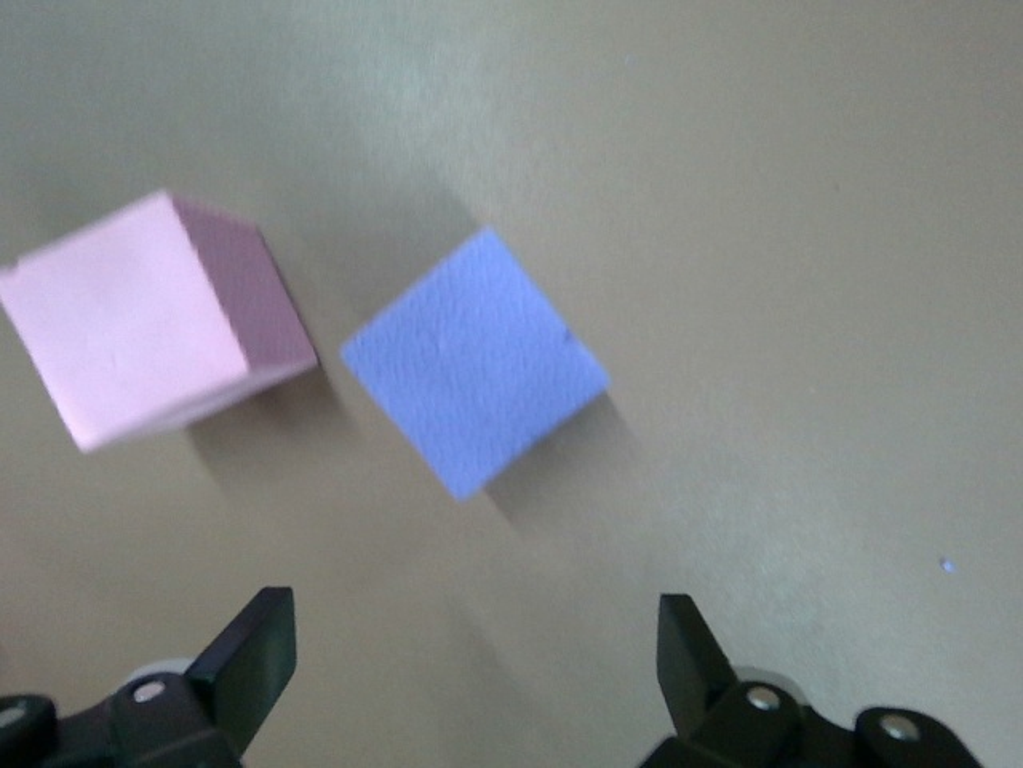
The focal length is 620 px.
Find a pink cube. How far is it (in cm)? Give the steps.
Location: (152, 312)
Opposite edges: (39, 372), (271, 262)
Size in pixels = √((271 − 39)² + (372 − 262)²) = 257 px
True size ≈ 8.3 cm
Depth = focal length × true size / size in pixels = 620 × 8.3 / 257 = 20.0 cm
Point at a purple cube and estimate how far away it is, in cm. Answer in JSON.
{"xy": [475, 359], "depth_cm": 18.5}
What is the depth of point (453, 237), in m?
0.241
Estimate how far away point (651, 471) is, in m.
0.247
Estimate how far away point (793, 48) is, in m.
0.229
